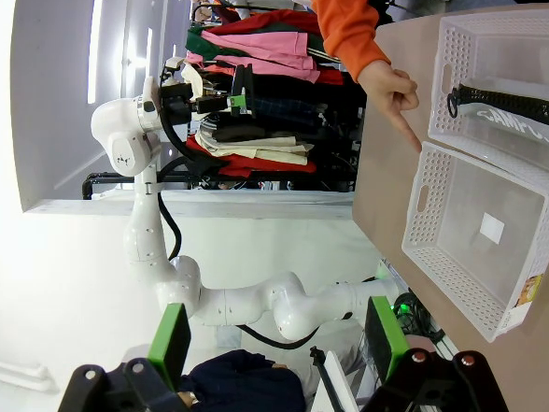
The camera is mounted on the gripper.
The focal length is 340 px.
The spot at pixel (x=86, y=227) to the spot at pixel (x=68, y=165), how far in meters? 0.99 m.
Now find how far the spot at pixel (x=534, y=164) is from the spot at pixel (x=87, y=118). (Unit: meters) 3.28 m.
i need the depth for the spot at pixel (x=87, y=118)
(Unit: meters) 2.76 m.
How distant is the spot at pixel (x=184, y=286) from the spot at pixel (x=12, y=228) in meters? 1.76 m.
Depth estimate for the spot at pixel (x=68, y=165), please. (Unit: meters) 2.45 m.
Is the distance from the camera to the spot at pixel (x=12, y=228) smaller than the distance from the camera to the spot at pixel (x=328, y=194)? Yep.
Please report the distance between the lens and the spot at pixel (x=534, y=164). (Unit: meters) 0.37 m.
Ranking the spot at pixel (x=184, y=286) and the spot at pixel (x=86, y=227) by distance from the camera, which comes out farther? The spot at pixel (x=86, y=227).
